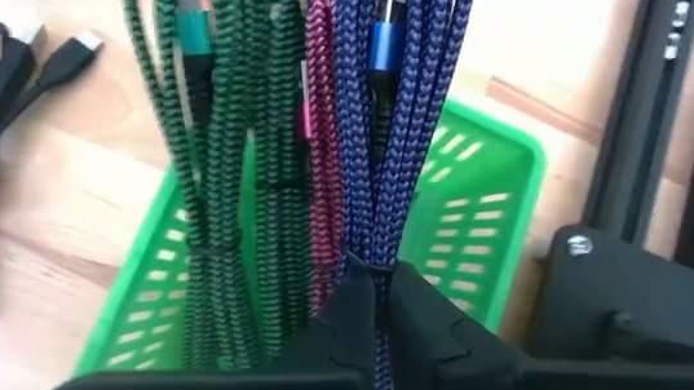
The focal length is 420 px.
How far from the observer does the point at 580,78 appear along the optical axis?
0.226 m

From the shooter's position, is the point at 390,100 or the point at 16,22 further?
the point at 16,22

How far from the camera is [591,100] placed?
225mm

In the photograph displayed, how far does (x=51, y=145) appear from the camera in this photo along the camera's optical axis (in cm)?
17.4

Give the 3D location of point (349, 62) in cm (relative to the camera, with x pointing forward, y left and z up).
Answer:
(9.7, 0.0, 3.0)

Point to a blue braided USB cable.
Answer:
(394, 98)

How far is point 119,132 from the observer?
180mm

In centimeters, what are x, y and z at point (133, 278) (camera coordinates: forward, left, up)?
(11.9, 6.2, -2.4)

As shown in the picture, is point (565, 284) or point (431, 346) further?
point (565, 284)

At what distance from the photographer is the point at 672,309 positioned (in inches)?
7.31

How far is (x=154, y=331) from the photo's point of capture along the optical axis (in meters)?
0.139

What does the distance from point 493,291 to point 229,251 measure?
8.7 cm

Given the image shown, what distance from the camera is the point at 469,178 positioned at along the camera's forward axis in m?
0.176

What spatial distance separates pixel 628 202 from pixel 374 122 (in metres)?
0.162

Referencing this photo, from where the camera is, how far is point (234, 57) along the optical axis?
0.111m

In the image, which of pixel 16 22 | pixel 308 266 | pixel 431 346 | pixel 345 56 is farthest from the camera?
pixel 16 22

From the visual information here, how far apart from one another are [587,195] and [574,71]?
6.6 centimetres

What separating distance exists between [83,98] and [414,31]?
0.154 meters

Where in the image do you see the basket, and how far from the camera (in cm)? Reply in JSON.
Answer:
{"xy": [476, 215], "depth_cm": 16.9}
